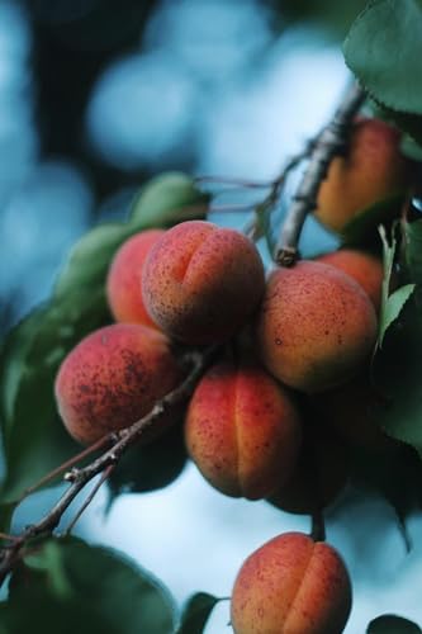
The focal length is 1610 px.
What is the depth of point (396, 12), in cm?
52.5
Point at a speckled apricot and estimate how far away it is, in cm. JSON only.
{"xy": [242, 430], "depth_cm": 53.9}
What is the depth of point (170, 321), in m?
0.536
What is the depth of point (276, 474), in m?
0.542
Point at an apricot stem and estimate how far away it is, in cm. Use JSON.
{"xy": [317, 174], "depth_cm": 62.6}
